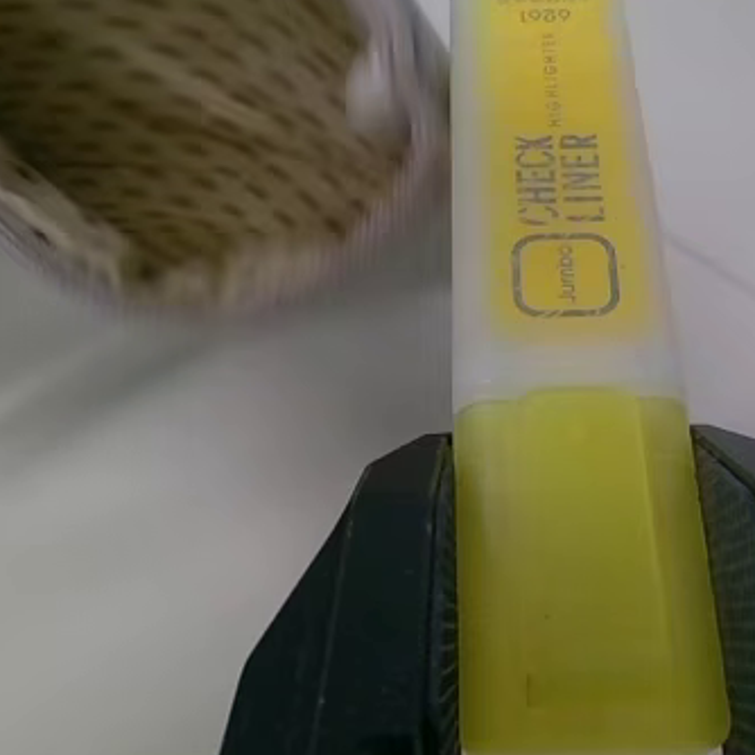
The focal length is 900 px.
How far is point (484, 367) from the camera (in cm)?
9.6
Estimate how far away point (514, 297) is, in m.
0.100
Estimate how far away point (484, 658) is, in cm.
8.1
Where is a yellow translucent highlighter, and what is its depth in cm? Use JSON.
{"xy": [588, 615], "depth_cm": 8.2}
